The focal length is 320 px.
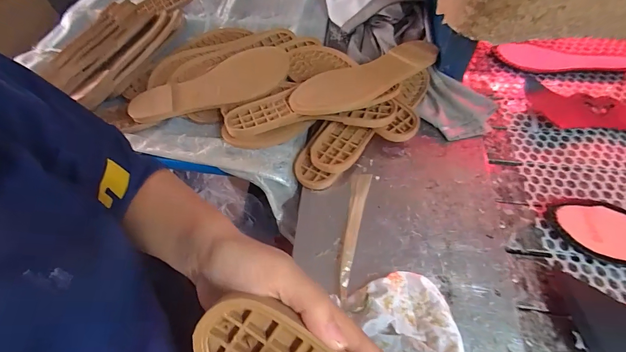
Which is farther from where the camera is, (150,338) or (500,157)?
(500,157)

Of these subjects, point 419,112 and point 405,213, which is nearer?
point 405,213

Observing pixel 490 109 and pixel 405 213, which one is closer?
pixel 405 213

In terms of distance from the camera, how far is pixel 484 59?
0.57m

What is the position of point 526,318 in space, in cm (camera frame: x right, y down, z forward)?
(23.2, 15.6, 34.6)

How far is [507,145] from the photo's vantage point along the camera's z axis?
467mm

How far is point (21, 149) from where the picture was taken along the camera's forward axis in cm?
18.4

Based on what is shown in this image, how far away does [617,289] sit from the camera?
348mm

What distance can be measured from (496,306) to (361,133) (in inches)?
9.87

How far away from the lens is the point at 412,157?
0.43 metres

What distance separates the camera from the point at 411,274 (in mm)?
344

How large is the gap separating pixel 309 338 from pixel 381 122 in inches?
11.59

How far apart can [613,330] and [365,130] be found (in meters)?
0.34

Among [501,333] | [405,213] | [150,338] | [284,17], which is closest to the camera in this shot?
[150,338]

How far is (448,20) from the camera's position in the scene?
0.41 meters

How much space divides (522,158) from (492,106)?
0.281 ft

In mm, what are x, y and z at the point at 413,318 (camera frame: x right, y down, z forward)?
(102, 144, 320)

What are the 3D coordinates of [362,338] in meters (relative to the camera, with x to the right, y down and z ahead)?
(0.030, 0.098, 0.191)

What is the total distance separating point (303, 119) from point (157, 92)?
8.53 inches

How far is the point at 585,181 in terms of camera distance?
42.8cm

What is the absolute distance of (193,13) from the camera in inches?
25.91

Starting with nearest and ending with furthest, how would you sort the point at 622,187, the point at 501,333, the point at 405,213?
the point at 501,333
the point at 405,213
the point at 622,187

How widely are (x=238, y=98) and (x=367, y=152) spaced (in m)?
0.20
